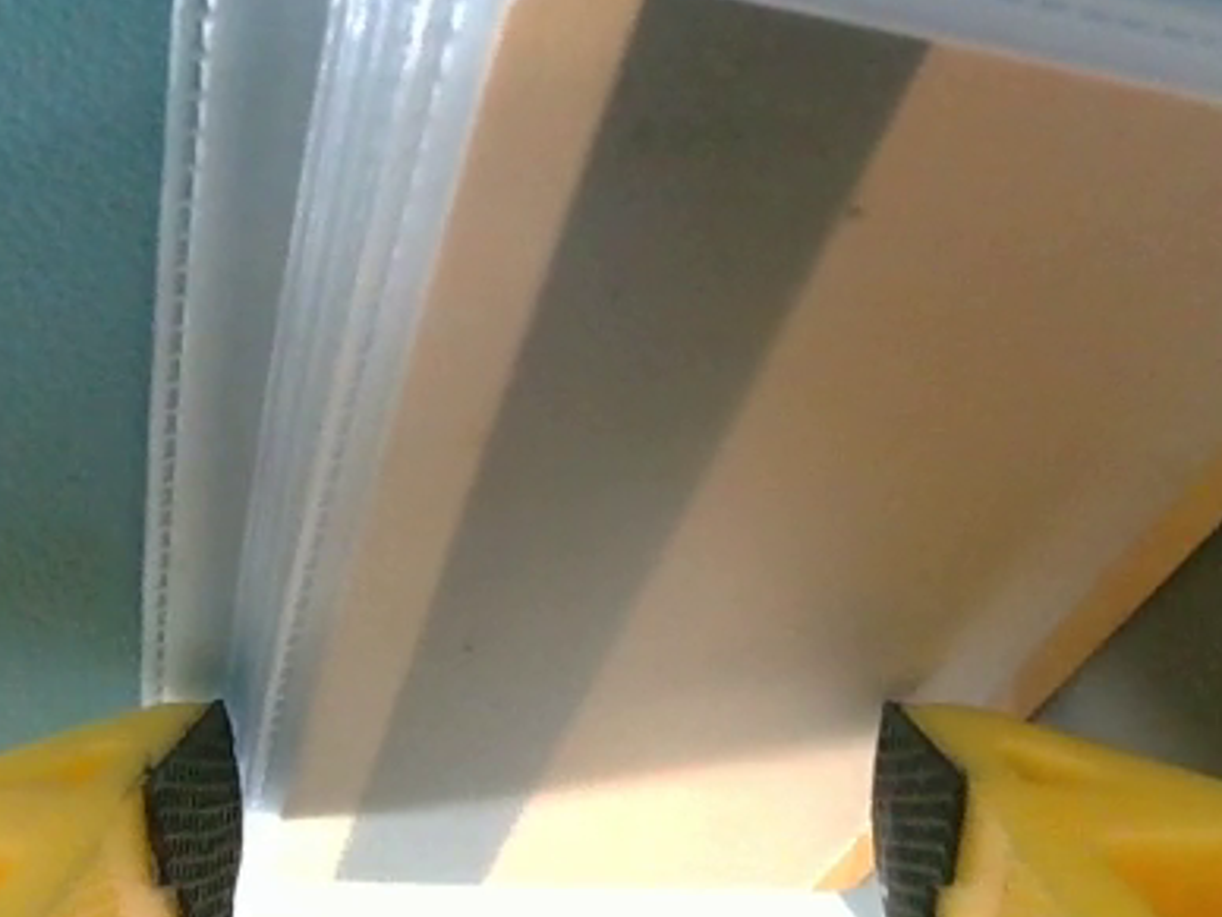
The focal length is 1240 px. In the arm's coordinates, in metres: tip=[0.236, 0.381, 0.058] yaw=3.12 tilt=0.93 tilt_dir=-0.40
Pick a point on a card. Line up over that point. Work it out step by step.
Card: pixel (851, 354)
Where the gripper would land: (563, 765)
Error right in the image ~ 0.025 m
Error up in the image ~ 0.036 m
Image right, in the arm's axes = (cos(yaw), sin(yaw)) = (cos(3.12), sin(3.12)) = (-1.000, 0.022)
Image up, in the arm's axes = (-sin(yaw), cos(yaw)) = (-0.022, -1.000)
Move = error right * image right + error up * image up = 0.025 * (-1.000, 0.022) + 0.036 * (-0.022, -1.000) = (-0.026, -0.035) m
New position = tip + move = (0.236, 0.381) + (-0.026, -0.035) = (0.210, 0.346) m
Distance to move = sqrt((-0.026)**2 + (-0.035)**2) = 0.044 m
Lined up before moving (within 0.02 m)? 0.044 >= 0.02, so no
